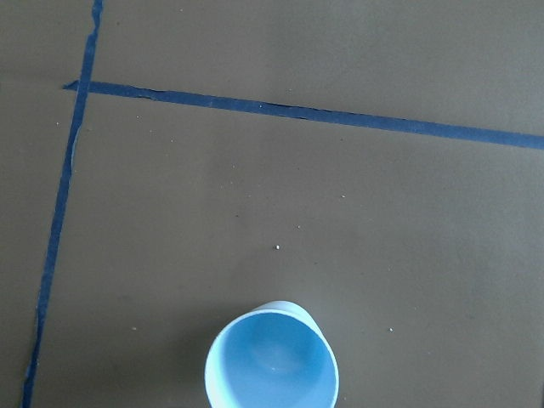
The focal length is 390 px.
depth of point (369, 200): 31 centimetres
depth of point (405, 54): 31 centimetres
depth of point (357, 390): 30 centimetres
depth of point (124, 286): 32 centimetres
